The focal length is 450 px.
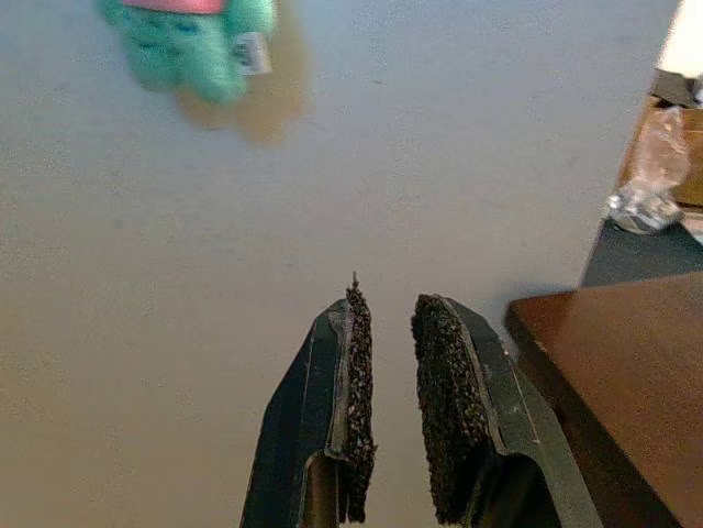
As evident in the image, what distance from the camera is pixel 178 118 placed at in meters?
0.217

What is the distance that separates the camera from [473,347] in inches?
3.34

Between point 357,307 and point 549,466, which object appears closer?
point 549,466

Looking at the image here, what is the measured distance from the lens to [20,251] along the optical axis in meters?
0.286

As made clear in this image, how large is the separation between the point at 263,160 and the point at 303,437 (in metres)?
0.177

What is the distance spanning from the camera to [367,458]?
0.071 metres

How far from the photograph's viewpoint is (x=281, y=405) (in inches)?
2.99

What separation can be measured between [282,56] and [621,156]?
0.153 metres

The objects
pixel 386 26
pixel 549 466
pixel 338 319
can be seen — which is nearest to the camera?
pixel 549 466

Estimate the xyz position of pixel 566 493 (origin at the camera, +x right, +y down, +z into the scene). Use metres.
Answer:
(0.030, 0.032, 0.062)

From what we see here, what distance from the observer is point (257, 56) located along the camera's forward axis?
193mm

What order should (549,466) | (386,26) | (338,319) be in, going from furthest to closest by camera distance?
(386,26)
(338,319)
(549,466)

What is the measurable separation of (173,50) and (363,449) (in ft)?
0.616

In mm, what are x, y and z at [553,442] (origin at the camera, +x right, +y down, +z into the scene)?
(30, 28, 68)

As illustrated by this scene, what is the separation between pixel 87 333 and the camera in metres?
0.319

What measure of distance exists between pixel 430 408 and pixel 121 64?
208mm

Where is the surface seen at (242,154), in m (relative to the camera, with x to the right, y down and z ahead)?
(-0.056, -0.053, 0.223)

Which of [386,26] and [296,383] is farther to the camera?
[386,26]

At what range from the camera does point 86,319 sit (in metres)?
0.311

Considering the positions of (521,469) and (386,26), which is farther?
(386,26)

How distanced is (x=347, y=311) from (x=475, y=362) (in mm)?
28

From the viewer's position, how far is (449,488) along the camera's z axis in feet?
0.253

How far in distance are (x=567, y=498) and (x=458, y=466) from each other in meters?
0.017
